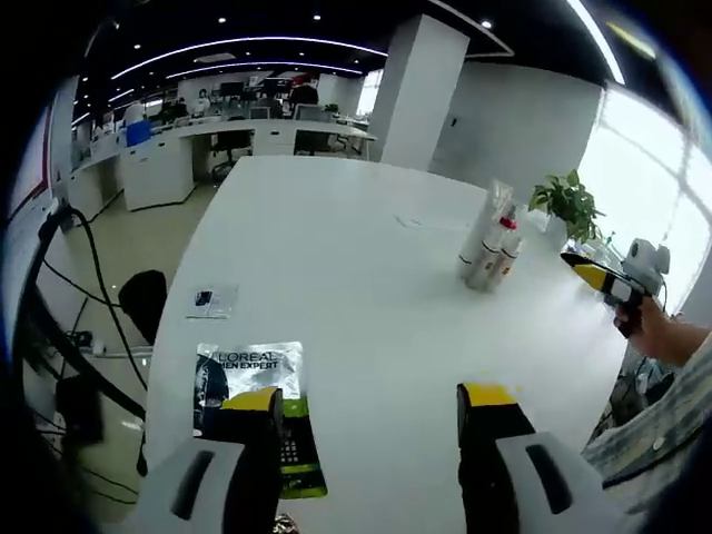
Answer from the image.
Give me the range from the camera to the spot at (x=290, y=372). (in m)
Roughly 0.214 metres
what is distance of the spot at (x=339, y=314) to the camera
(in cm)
Roughly 28.8 centimetres
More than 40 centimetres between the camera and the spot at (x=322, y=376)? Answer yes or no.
No
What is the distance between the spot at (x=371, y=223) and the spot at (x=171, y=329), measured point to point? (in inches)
Roughly 16.3 inches
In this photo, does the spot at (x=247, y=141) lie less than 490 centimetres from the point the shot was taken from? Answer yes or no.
Yes
